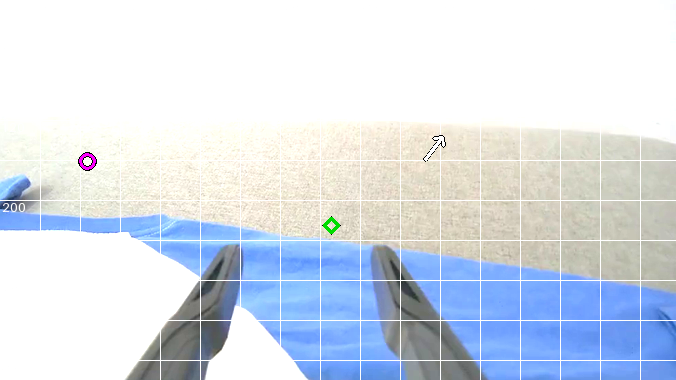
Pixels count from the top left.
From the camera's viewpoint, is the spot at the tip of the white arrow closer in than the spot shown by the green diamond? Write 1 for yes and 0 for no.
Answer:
0
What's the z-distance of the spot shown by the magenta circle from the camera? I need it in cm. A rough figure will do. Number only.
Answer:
37
